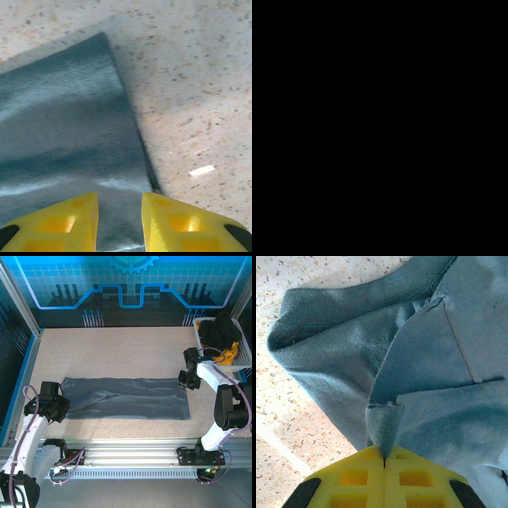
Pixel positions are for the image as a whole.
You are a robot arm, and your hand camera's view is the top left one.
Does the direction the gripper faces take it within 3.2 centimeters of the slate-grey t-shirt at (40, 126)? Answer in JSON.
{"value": false}
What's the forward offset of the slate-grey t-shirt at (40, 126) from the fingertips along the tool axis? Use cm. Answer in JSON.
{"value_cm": 5.3}
